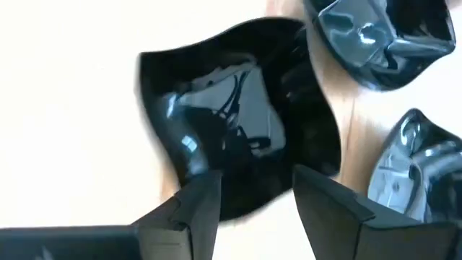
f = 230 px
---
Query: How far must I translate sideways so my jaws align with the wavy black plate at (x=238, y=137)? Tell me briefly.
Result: It's 0.007 meters left.
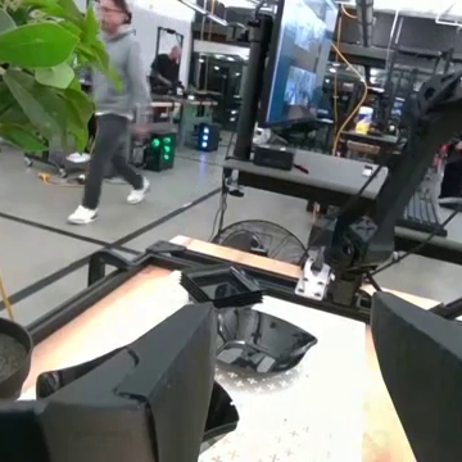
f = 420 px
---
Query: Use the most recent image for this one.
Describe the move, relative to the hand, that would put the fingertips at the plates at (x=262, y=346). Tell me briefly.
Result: Should be 0.001 meters left, 0.175 meters down and 0.234 meters forward.
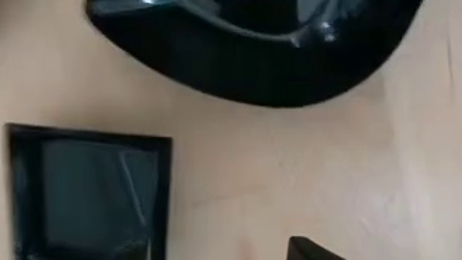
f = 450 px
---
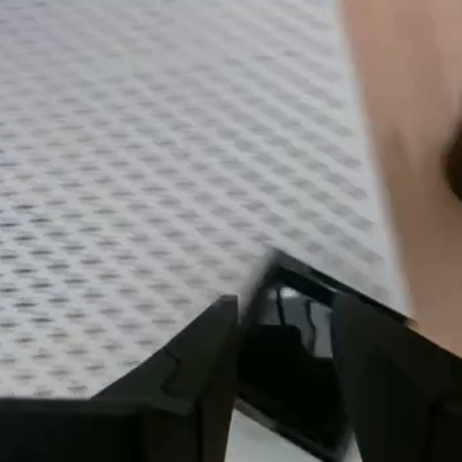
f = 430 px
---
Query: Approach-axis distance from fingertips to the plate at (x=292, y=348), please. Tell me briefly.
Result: Approx. 0.040 meters.
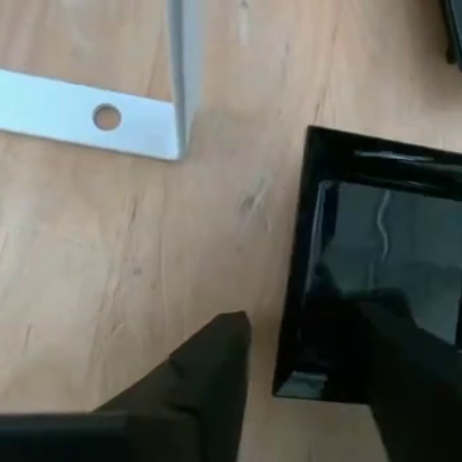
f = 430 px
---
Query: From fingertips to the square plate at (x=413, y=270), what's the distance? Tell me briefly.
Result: I estimate 0.031 meters.
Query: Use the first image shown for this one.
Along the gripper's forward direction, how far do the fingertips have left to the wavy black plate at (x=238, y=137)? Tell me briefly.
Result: That'd be 0.033 meters.
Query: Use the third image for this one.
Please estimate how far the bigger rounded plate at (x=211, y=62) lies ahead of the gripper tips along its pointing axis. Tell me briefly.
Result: Around 0.045 meters to go.
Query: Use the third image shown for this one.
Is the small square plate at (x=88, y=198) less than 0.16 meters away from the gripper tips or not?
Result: yes
